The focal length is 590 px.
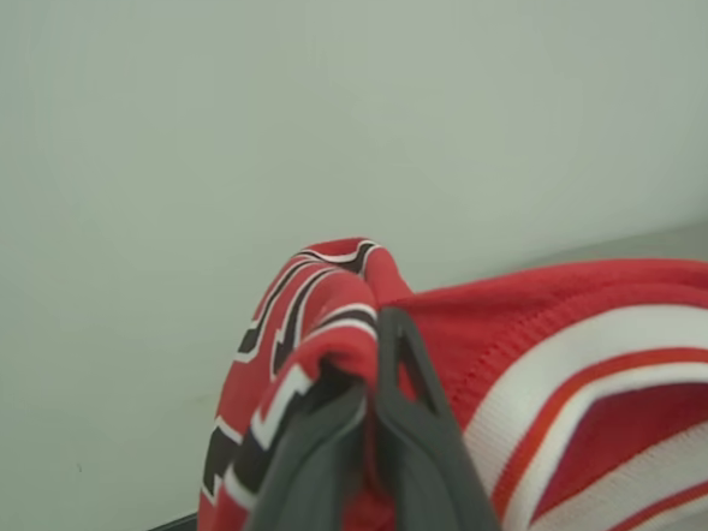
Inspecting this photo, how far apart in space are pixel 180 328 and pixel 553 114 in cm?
44.2

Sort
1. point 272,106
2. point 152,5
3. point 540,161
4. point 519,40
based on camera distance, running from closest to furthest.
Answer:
1. point 152,5
2. point 272,106
3. point 519,40
4. point 540,161

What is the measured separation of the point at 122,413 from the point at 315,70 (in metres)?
0.35

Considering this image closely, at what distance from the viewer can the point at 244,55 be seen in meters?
0.44

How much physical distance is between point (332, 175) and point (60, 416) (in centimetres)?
31.7

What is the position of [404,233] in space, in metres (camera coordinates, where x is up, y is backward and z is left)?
(0.032, -0.605, -0.054)

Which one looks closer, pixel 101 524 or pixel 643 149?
pixel 101 524

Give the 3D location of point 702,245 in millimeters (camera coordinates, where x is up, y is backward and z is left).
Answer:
(26, -743, -456)

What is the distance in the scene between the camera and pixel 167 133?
436mm

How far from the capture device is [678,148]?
0.78m

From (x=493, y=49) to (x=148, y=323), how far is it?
399 mm

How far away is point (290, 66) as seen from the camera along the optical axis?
0.46 m

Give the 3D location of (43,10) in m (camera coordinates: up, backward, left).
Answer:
(0.155, -0.362, 0.187)

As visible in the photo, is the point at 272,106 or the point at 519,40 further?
the point at 519,40

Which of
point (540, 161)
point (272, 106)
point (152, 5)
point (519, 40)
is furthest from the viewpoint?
point (540, 161)

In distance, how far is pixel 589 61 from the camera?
62.1cm

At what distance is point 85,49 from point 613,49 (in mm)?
522

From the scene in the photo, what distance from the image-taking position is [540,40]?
573 millimetres

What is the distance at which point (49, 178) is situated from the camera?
0.41 meters

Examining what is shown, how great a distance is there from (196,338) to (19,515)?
236 mm

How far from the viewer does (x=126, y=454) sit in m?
0.56

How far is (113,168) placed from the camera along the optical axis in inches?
16.86

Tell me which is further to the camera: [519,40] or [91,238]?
[519,40]
